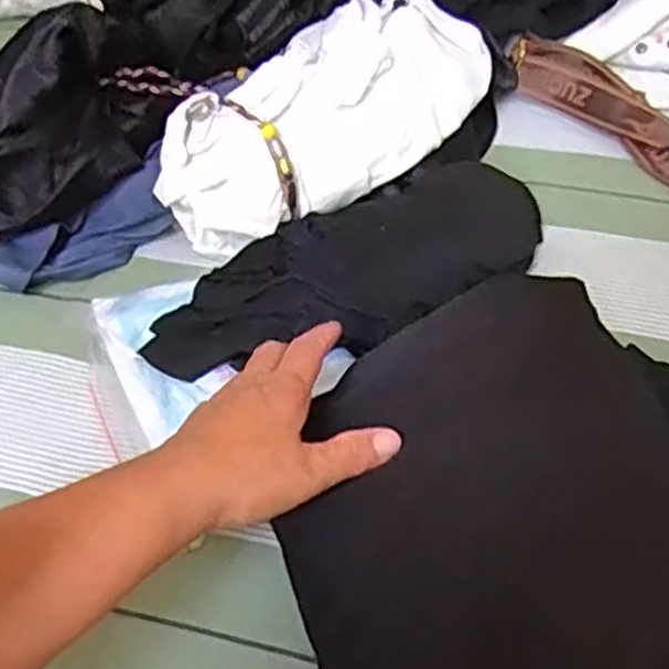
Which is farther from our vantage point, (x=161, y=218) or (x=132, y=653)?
(x=161, y=218)

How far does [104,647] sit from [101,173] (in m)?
0.36

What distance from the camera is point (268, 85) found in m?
0.59

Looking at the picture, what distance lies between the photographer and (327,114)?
598 millimetres

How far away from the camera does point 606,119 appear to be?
2.392 ft

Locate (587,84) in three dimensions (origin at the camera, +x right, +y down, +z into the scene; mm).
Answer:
(231, -228, 736)

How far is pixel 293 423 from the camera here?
0.38 m

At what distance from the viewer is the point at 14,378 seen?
555 mm

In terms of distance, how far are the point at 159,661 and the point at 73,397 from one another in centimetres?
19.5

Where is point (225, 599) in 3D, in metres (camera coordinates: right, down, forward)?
(-0.058, 0.142, 0.432)

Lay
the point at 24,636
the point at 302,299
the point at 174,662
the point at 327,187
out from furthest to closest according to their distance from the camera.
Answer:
1. the point at 327,187
2. the point at 302,299
3. the point at 174,662
4. the point at 24,636

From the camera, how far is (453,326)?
17.80 inches

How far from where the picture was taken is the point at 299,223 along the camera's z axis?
0.59 metres

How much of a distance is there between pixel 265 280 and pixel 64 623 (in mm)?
305

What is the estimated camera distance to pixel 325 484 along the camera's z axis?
377 millimetres

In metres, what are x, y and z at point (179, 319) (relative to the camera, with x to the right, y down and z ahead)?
(-0.110, -0.011, 0.574)

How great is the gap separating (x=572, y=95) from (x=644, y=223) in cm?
16.2

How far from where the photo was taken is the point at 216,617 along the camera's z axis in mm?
424

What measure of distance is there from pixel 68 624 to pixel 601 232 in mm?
499

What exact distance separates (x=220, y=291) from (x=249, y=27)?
0.652ft

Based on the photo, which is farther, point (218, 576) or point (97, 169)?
point (97, 169)

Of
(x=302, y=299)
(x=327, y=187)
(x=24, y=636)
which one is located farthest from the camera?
(x=327, y=187)

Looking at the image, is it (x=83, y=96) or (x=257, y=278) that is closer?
(x=257, y=278)
